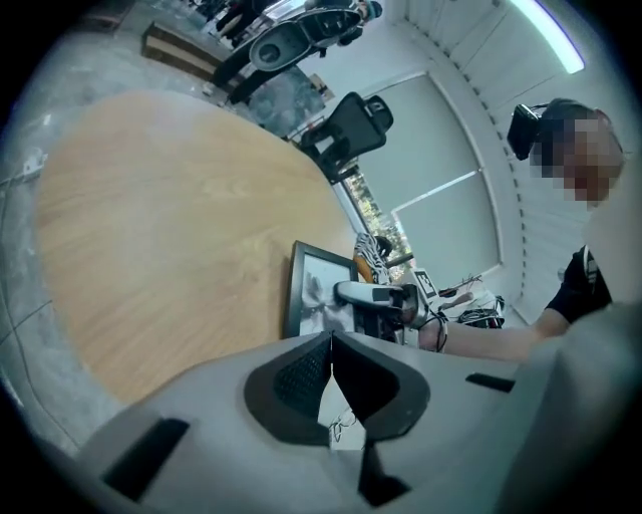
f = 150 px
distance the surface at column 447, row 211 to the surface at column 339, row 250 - 2.31 m
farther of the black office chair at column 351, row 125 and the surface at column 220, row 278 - the black office chair at column 351, row 125
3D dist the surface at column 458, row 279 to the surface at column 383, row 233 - 1.61 m
